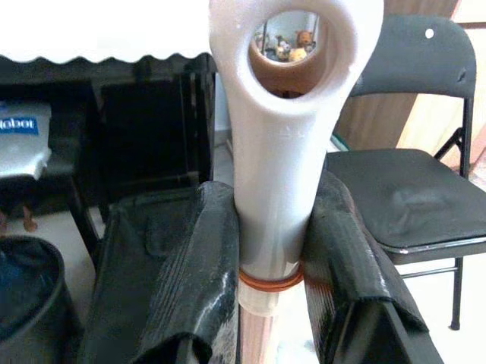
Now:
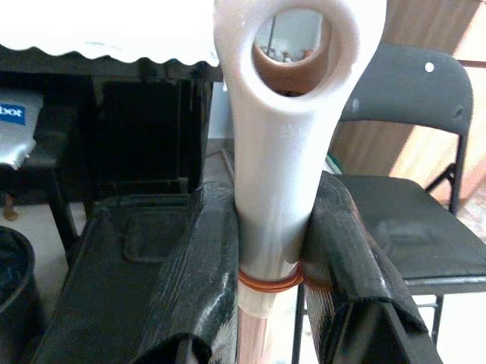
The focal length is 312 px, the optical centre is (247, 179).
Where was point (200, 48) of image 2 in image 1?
[200, 40]
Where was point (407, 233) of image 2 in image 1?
[422, 201]
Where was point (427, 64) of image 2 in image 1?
[427, 31]
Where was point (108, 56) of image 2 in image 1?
[112, 58]
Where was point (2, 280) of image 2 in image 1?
[36, 286]
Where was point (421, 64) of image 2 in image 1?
[420, 31]
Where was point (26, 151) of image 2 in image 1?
[44, 160]
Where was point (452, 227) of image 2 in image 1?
[467, 191]
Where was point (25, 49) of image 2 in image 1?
[30, 60]
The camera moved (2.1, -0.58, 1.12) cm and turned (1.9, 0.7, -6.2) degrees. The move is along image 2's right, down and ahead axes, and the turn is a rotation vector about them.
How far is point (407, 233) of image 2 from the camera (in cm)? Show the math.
Same point in image 1: (422, 201)
Lens distortion: small
With the camera's turn undone = (422, 201) rotated by (-1.9, -0.7, 6.2) degrees = (414, 230)
Disparity in x = 414 - 407 = 7 px, too small to triangulate
Estimated depth ≈ 70.5 cm
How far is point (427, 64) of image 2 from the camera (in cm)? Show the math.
Same point in image 1: (427, 31)
Lens distortion: small
With the camera's turn undone = (427, 31) rotated by (-1.9, -0.7, 6.2) degrees = (434, 64)
Disparity in x = 434 - 427 = 7 px, too small to triangulate
Estimated depth ≈ 74.8 cm
